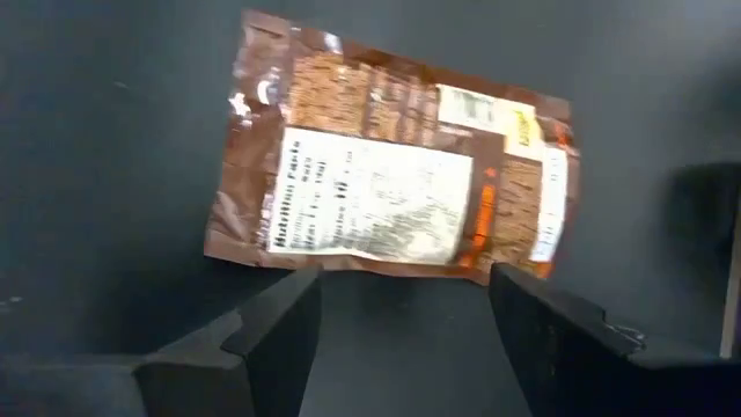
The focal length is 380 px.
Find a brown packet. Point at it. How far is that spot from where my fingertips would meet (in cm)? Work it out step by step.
Where the fingertips would meet: at (408, 277), depth ≈ 11.0 cm
Brown packet: at (400, 175), depth ≈ 12.3 cm
Forward = object depth - fingertip depth = 12.3 - 11.0 = 1.3 cm
Right of the fingertips ≈ -0.2 cm
Down from the fingertips ≈ -3.1 cm
Straight-line distance = √(forward² + right² + down²) = √(1.3² + (-0.2)² + (-3.1)²) = 3.4 cm
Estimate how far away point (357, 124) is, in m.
0.121
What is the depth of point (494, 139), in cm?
13.0
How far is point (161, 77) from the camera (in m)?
0.114
